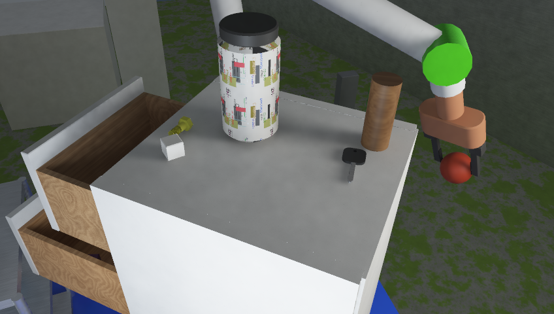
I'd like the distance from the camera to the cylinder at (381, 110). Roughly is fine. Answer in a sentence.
Seen from the camera, the cylinder at (381, 110) lies at a depth of 49 cm.

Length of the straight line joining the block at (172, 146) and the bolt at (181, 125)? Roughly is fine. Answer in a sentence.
The bolt at (181, 125) lies at a distance from the block at (172, 146) of about 5 cm.

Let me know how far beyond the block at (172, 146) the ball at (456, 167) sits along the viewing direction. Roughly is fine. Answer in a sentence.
The ball at (456, 167) sits deeper in the scene than the block at (172, 146), by 41 cm.

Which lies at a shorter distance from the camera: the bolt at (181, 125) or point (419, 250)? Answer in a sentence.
Checking the bolt at (181, 125) against point (419, 250), the one with less depth is the bolt at (181, 125).

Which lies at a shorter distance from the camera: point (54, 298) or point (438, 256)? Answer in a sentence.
Depth-wise, of point (54, 298) and point (438, 256), the nearer is point (54, 298).

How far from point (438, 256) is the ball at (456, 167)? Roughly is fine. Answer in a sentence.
The ball at (456, 167) and point (438, 256) sit about 148 cm from each other.

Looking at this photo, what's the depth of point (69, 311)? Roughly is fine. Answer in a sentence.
Point (69, 311) appears at a camera distance of 104 cm.

